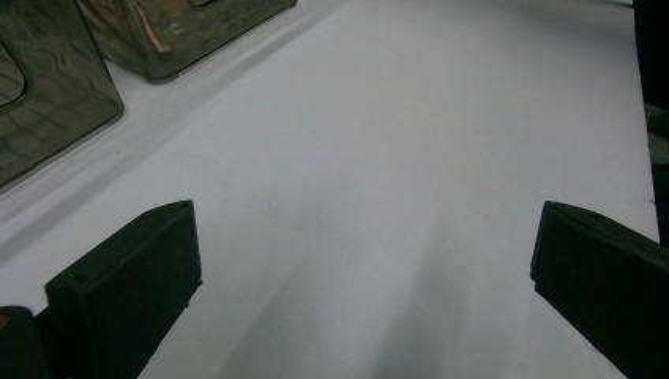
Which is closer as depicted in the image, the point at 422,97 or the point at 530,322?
the point at 530,322

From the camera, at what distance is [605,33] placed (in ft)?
0.994

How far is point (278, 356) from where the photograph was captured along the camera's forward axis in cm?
11.4

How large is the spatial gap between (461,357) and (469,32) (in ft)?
0.841

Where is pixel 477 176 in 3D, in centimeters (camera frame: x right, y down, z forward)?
(7.4, -0.7, 17.7)

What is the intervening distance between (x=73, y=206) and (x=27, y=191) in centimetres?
2.2

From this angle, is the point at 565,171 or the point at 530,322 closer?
the point at 530,322

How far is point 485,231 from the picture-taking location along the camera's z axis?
15.5cm

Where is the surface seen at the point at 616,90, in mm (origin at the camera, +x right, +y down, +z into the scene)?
(202, -71, 244)

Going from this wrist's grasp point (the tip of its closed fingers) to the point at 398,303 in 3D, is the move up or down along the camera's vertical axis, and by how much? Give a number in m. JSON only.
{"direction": "down", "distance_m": 0.036}

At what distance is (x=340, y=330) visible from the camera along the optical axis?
4.79 inches

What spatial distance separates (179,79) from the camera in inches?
8.00

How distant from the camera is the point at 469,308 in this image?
0.131m

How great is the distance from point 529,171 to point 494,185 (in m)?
0.026

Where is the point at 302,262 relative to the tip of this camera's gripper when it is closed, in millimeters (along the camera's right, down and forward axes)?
(-23, 22, 23)

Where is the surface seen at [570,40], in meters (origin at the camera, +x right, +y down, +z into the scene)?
(0.201, -0.127, 0.289)

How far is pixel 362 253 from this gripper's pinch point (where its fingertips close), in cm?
3.4

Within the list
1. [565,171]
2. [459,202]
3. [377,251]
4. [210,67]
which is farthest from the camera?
[210,67]

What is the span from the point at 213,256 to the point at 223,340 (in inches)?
1.29

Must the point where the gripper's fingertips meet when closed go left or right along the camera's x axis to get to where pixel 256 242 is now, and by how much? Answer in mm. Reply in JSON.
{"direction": "left", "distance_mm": 42}

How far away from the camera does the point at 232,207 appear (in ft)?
0.493

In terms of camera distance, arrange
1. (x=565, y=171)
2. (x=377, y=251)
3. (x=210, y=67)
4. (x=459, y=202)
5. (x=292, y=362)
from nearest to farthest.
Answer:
(x=292, y=362) → (x=377, y=251) → (x=459, y=202) → (x=565, y=171) → (x=210, y=67)

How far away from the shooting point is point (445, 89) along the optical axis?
22.4 centimetres

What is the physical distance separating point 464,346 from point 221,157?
0.133 meters

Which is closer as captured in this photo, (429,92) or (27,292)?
(27,292)

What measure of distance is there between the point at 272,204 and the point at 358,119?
7.6 centimetres

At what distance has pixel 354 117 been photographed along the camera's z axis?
0.645 feet
